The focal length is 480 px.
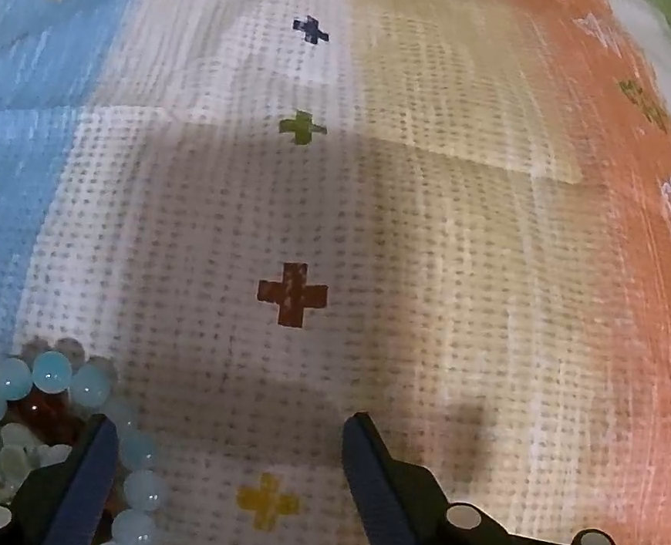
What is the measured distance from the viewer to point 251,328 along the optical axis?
130 mm

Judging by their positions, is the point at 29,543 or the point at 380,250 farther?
the point at 380,250

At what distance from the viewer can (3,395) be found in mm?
101

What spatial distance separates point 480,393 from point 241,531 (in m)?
0.078

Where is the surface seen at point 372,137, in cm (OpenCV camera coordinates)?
(1.4, -4.7, 16.3)

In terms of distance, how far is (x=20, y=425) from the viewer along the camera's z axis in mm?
104

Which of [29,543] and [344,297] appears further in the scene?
[344,297]

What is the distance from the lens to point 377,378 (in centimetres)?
12.9

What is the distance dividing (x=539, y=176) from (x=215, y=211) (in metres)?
0.122

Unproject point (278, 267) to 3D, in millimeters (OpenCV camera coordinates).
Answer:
(-17, -1, 138)

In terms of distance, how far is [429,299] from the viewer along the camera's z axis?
14.1 centimetres

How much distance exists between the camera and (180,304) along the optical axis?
129 mm

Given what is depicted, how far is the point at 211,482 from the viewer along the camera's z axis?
111 millimetres

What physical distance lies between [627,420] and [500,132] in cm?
11.7

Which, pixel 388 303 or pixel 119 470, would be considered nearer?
pixel 119 470

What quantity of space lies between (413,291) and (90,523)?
0.106m

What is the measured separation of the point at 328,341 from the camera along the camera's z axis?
0.131 metres

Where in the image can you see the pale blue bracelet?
(11, 375)
